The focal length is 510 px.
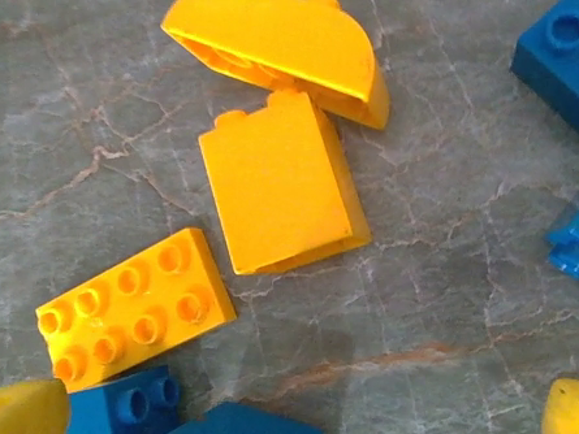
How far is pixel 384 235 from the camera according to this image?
0.488ft

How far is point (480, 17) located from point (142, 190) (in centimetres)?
12.1

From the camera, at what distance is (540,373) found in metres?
0.13

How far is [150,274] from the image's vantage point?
0.528ft

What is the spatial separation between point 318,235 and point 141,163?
0.274ft

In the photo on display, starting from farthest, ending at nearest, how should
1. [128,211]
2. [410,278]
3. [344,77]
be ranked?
[128,211], [410,278], [344,77]

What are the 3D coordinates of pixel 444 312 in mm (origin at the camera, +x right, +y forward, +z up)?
(43, 141, -27)

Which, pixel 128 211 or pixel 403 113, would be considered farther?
pixel 128 211

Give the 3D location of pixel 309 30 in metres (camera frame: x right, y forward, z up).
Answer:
(0.005, 0.128, 0.047)

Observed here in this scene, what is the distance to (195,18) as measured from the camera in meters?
0.14

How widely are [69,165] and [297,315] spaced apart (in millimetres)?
101

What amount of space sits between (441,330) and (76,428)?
103 millimetres

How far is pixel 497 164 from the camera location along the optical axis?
140 mm

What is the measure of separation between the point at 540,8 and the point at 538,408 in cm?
11.0

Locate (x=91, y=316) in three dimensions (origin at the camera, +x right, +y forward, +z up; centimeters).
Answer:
(-6.2, 16.2, -3.1)

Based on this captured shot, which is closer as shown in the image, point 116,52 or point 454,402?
point 454,402

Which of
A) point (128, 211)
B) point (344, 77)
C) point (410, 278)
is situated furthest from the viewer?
point (128, 211)

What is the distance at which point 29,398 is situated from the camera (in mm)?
83

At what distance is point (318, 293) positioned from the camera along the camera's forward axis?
153 mm

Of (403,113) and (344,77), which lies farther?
(403,113)

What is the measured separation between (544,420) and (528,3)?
0.369 feet

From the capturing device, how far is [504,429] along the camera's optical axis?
0.13m

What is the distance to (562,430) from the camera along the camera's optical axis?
8.7 centimetres
